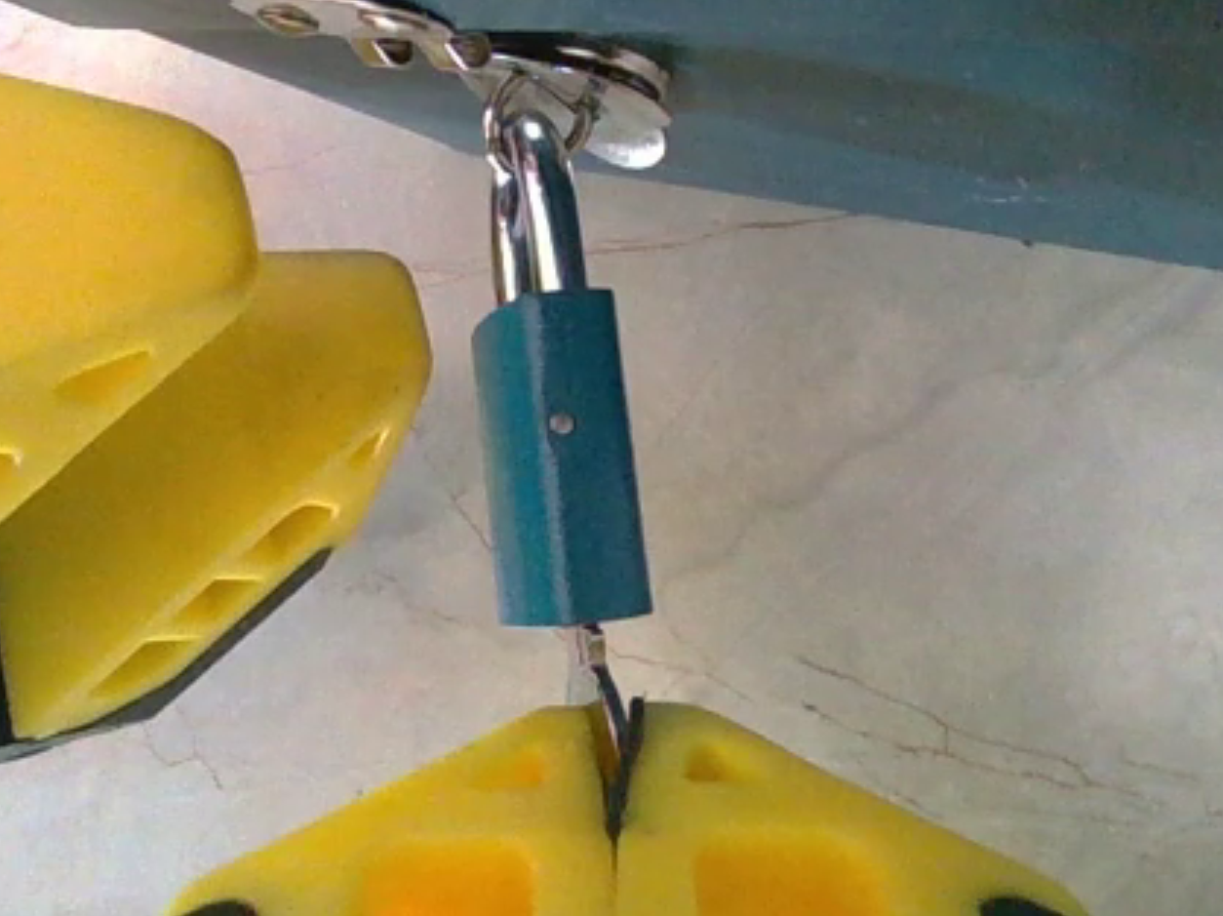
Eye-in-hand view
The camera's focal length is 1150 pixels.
How wide does the hand have to open to take the small blue padlock at 545,352? Answer in a sentence. -> I'd say 11 millimeters.
How long is the small blue padlock at 545,352 physically? Answer in a sentence. -> It comes to about 41 millimeters.
